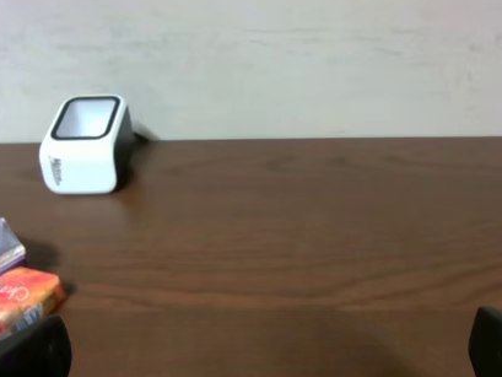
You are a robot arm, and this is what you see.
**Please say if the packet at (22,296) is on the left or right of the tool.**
The packet at (22,296)? left.

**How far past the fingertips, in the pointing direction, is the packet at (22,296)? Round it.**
0.17 meters along the approach axis.

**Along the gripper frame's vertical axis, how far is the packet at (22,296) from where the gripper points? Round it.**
You'd move 0.11 meters down.

